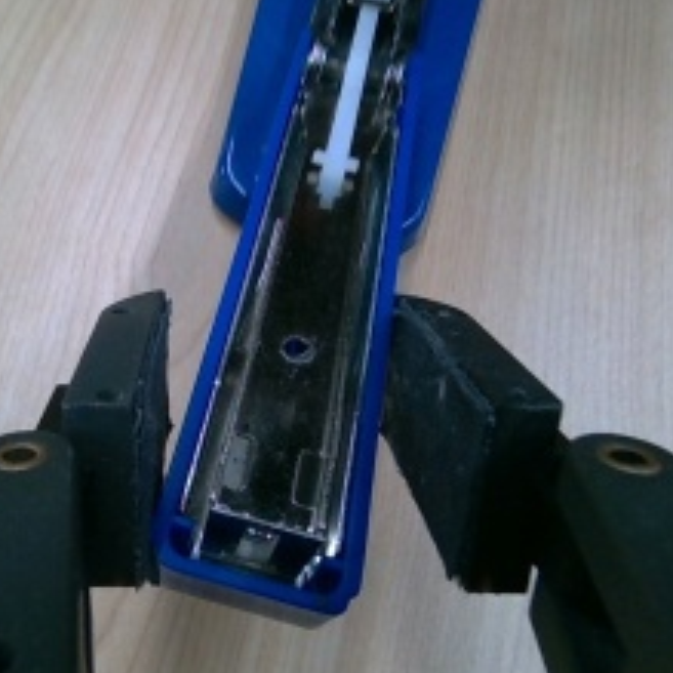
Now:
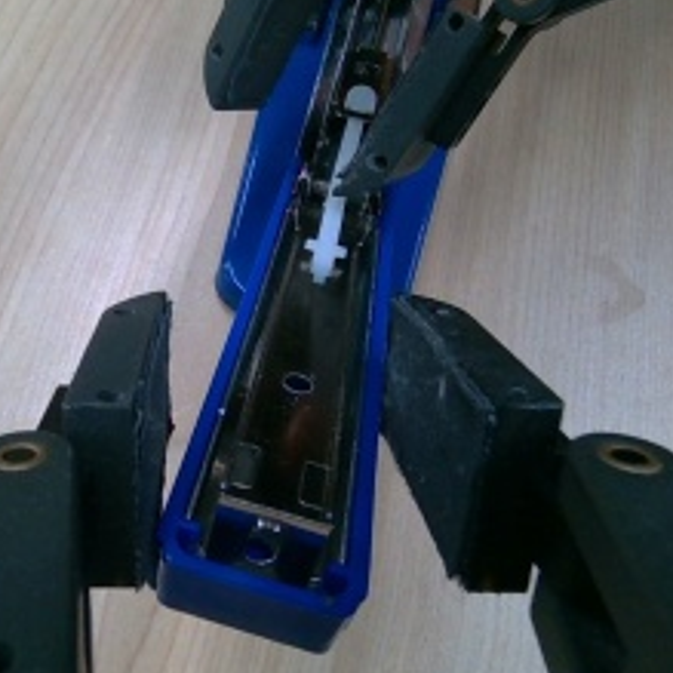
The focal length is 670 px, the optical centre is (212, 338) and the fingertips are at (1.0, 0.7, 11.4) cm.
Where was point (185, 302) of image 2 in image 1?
[177, 211]
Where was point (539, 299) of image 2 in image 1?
[568, 210]
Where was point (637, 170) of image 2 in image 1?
[671, 77]
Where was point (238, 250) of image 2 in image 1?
[237, 156]
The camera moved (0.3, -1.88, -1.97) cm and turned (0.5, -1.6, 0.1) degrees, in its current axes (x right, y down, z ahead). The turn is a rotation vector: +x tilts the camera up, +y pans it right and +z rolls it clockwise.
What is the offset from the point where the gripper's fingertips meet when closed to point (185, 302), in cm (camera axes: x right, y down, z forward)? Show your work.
Same point in image 1: (177, 211)
Lens distortion: small
With the camera's turn undone = (177, 211) rotated by (-0.5, 1.6, -0.1) degrees = (196, 217)
Shift in y = 217 - 302 = -85 px
Pixels from centre = 217 - 338 = -121 px
Depth = (focal length × move down - pixels from centre × move ahead) / shift = (670 × (-1.88) - (-121) × (-1.97)) / (-85) = (-1259.6 - 238.37) / (-85) = -1497.97 / (-85) = 17.6 cm
Right of the camera = (x - centre x) × depth / focal length = (185 - 212) × 17.6 / 670 = -0.7 cm
Down from the camera = (y - centre y) × depth / focal length = (302 - 338) × 17.6 / 670 = -0.9 cm
Offset = (right, down, depth) - fingertips = (-0.7, -0.9, 17.6) - (1.0, 0.7, 11.4) = (-1.7, -1.6, 6.2) cm
If I closed now, would that point be between the fingertips? no
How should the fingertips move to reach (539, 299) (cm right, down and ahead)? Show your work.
Same point in image 1: (568, 210)
Lens distortion: small
With the camera's turn undone = (568, 210) rotated by (-0.5, 1.6, -0.1) degrees = (592, 213)
Shift in y = 213 - 299 = -86 px
Pixels from centre = 213 - 338 = -125 px
Depth = (focal length × move down - pixels from centre × move ahead) / shift = (670 × (-1.88) - (-125) × (-1.97)) / (-86) = (-1259.6 - 246.25) / (-86) = -1505.85 / (-86) = 17.5 cm
Right of the camera = (x - centre x) × depth / focal length = (539 - 212) × 17.5 / 670 = 8.5 cm
Down from the camera = (y - centre y) × depth / focal length = (299 - 338) × 17.5 / 670 = -1.0 cm
Offset = (right, down, depth) - fingertips = (8.5, -1.0, 17.5) - (1.0, 0.7, 11.4) = (7.5, -1.7, 6.1) cm
If I closed now, would that point be between the fingertips? no
